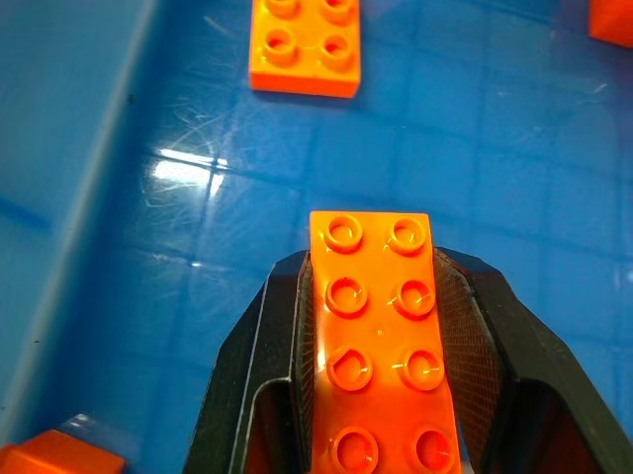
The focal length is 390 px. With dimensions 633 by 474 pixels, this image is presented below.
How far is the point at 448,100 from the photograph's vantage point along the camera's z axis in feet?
0.428

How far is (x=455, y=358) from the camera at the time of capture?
7.8 centimetres

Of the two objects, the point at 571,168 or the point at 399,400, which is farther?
the point at 571,168

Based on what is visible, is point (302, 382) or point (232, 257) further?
point (232, 257)

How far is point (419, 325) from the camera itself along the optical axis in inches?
3.48

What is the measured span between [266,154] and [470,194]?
0.065 metres

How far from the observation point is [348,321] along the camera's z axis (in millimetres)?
87

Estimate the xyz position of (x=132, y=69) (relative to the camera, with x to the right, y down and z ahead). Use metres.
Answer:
(-0.052, -0.048, 0.111)

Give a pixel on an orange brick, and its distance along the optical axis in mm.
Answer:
[381, 346], 86 mm

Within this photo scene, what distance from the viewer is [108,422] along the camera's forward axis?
0.092m

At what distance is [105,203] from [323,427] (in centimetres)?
7.8

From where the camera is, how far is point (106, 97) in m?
0.108

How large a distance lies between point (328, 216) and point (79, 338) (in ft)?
0.222

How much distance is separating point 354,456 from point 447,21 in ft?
0.465

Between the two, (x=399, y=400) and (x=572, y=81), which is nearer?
(x=399, y=400)

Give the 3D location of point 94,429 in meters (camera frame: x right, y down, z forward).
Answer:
(-0.052, 0.046, 0.091)

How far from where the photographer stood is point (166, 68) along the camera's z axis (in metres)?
0.113

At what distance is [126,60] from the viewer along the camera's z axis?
0.364 ft
